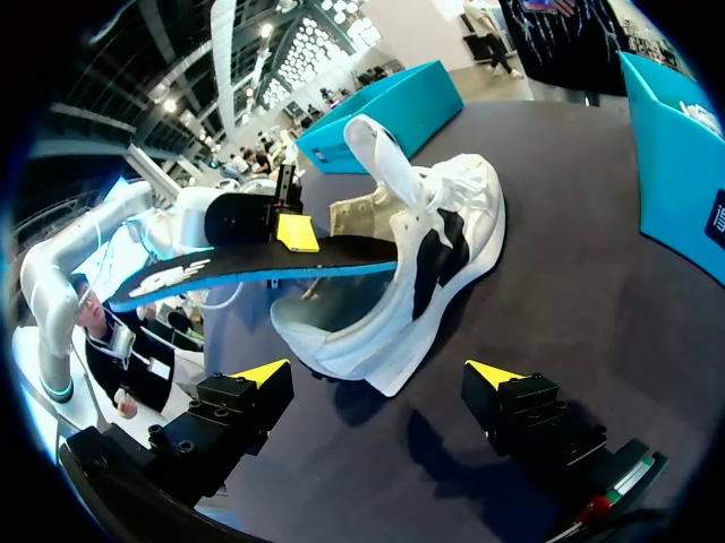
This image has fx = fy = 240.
1. 42 inches — is the point at (297, 156) closer than that to the camera?
no
2. Can you tell how far the point at (483, 152) is from the camera?
The range from the camera to the point at (483, 152) is 12.6 inches.
3. How far away does the point at (389, 79) sit from the point where this was shot?
The point at (389, 79) sits 19.7 inches from the camera.
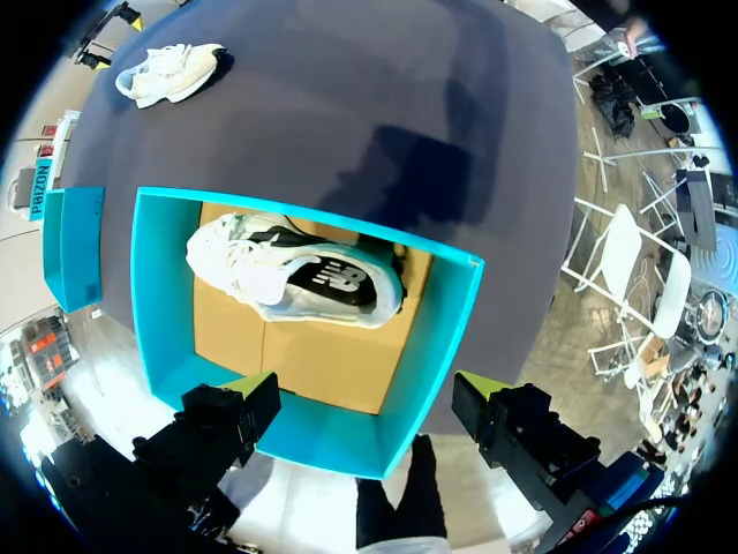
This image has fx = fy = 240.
4. 100 inches — is the point at (397, 486) closer than that to the camera?
yes
5. Can you tell how far the point at (178, 327) is from the camera?
The range from the camera to the point at (178, 327) is 12.0 inches.
6. How far away does the point at (516, 282) sit from the point where this was shot?
The point at (516, 282) sits 12.9 inches from the camera.
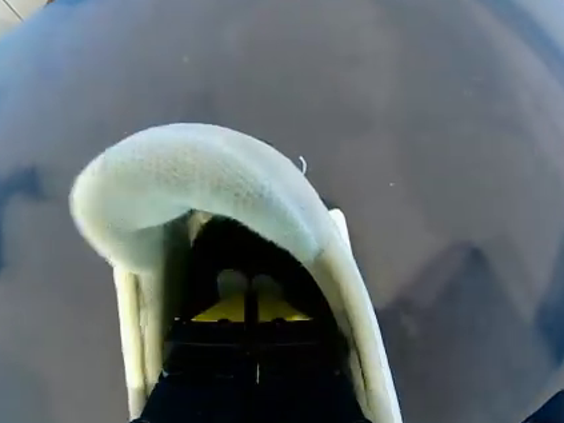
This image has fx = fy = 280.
7. 10 inches — is the point at (444, 291) closer than that to the camera?
yes
8. Can you tell how far the point at (24, 194) is from the camera?
The range from the camera to the point at (24, 194) is 6.7 inches.
9. How far away does the point at (75, 135) sit from the point where this was shot?
The point at (75, 135) sits 7.0 inches from the camera.
